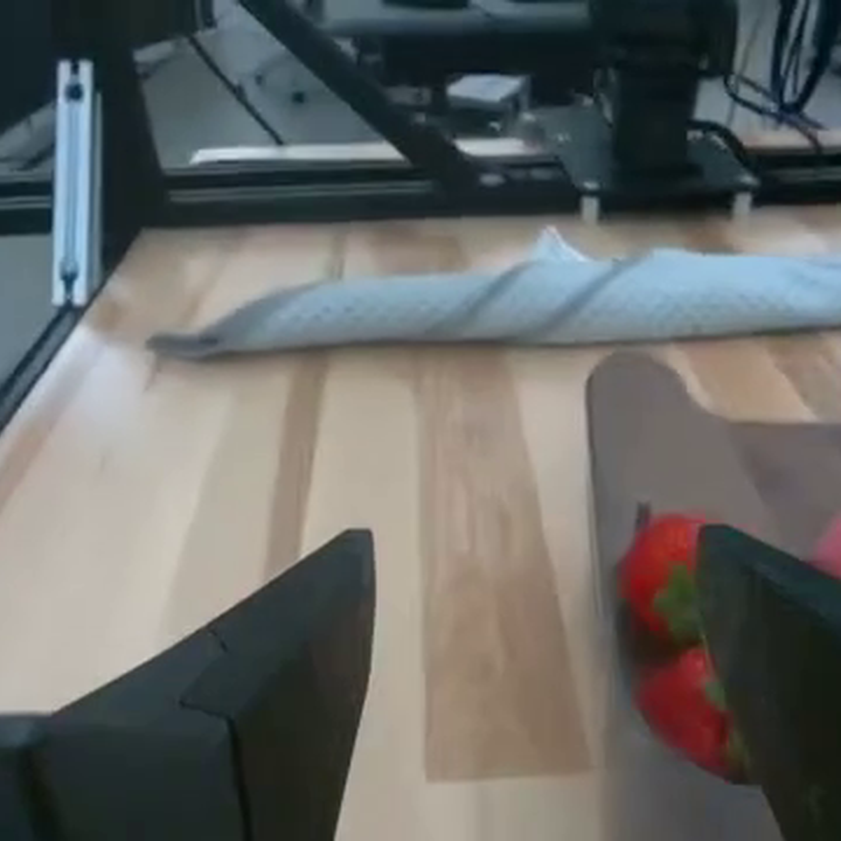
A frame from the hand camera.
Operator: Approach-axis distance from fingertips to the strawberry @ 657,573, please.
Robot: 9.3 cm.
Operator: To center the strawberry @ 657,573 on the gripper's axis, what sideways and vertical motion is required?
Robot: Right by 4.5 cm, down by 6.1 cm.
